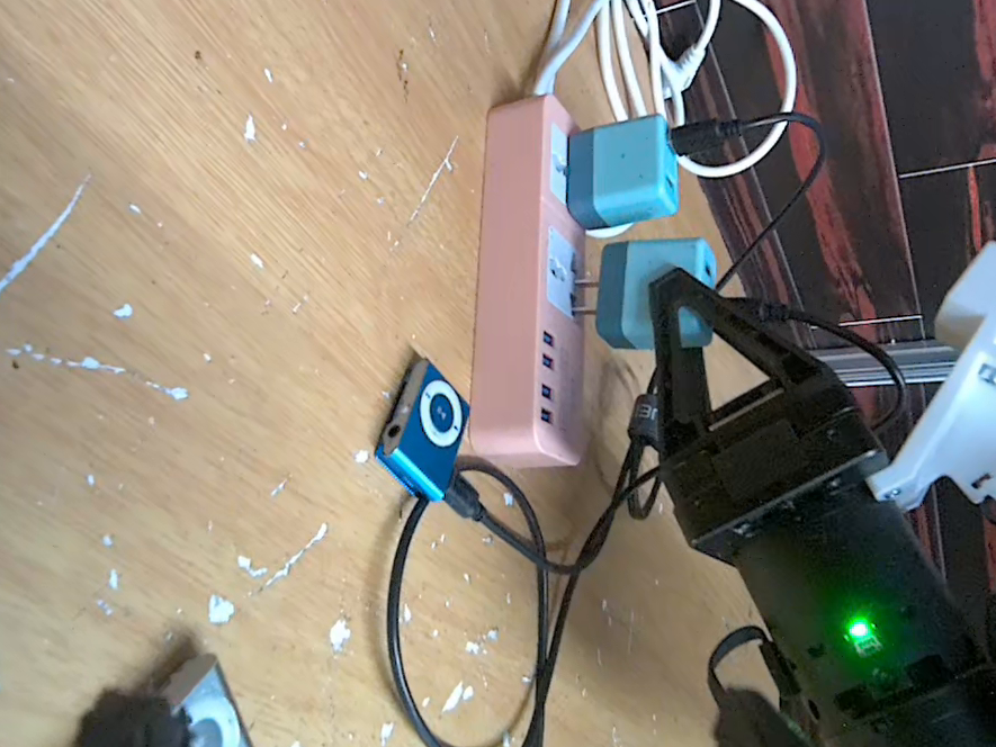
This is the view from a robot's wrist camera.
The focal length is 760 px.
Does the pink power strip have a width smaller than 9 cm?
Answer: Yes
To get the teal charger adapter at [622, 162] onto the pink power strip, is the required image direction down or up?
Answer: down
